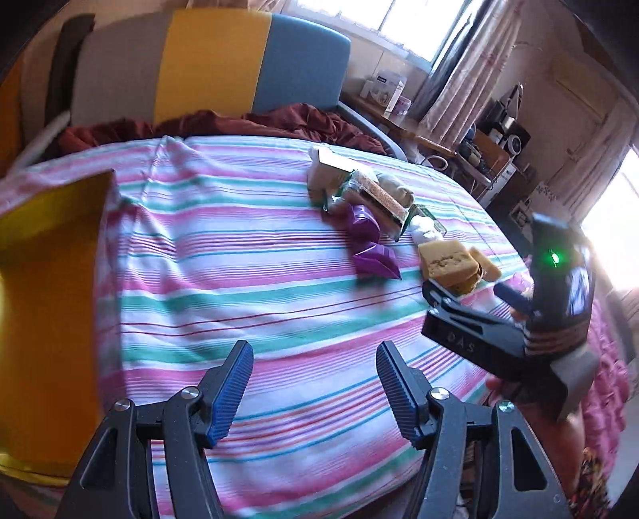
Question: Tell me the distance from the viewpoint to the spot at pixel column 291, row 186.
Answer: ~0.335 meters.

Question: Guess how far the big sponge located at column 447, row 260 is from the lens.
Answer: ~0.278 meters.

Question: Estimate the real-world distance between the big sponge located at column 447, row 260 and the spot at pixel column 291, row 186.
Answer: ~0.237 meters.

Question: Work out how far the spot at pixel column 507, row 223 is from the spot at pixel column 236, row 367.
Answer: ~2.951 meters.

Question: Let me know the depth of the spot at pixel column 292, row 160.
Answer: ~0.387 meters.

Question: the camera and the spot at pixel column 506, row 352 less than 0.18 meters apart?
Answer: Yes.

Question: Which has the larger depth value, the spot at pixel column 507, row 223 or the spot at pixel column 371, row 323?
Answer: The spot at pixel column 507, row 223.

